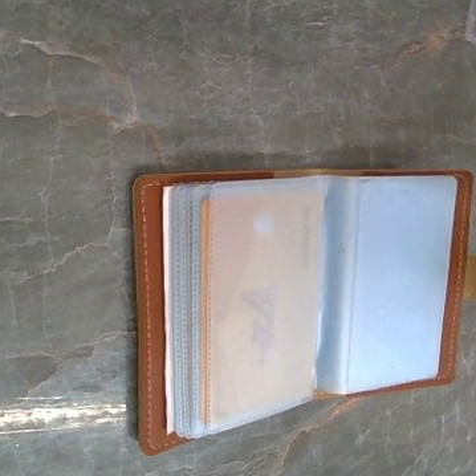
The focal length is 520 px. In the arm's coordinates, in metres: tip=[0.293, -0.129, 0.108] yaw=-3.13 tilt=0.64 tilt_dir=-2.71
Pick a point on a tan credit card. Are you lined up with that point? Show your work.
Tan credit card: pixel (259, 298)
Where the gripper would land, going straight down: (71, 290)
Error right in the image: about 0.067 m
Error up in the image: about -0.013 m
Image right, in the arm's axes = (cos(yaw), sin(yaw)) = (cos(-3.13), sin(-3.13)) = (-1.000, -0.012)
Image up, in the arm's axes = (-sin(yaw), cos(yaw)) = (0.012, -1.000)
Move = error right * image right + error up * image up = 0.067 * (-1.000, -0.012) + (-0.013) * (0.012, -1.000) = (-0.067, 0.012) m
New position = tip + move = (0.293, -0.129) + (-0.067, 0.012) = (0.226, -0.117) m
Length of the move = sqrt((-0.067)^2 + 0.012^2) = 0.068 m
Lined up (within 0.02 m)? 0.068 >= 0.02, so no
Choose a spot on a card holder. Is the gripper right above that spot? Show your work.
Card holder: pixel (301, 305)
Where the gripper would land, going straight down: (71, 290)
Error right in the image: about 0.088 m
Error up in the image: about -0.020 m
Image right, in the arm's axes = (cos(yaw), sin(yaw)) = (cos(-3.13), sin(-3.13)) = (-1.000, -0.012)
Image up, in the arm's axes = (-sin(yaw), cos(yaw)) = (0.012, -1.000)
Move = error right * image right + error up * image up = 0.088 * (-1.000, -0.012) + (-0.020) * (0.012, -1.000) = (-0.088, 0.019) m
New position = tip + move = (0.293, -0.129) + (-0.088, 0.019) = (0.205, -0.110) m
Length of the move = sqrt((-0.088)^2 + 0.019^2) = 0.090 m
Lined up (within 0.02 m)? 0.090 >= 0.02, so no
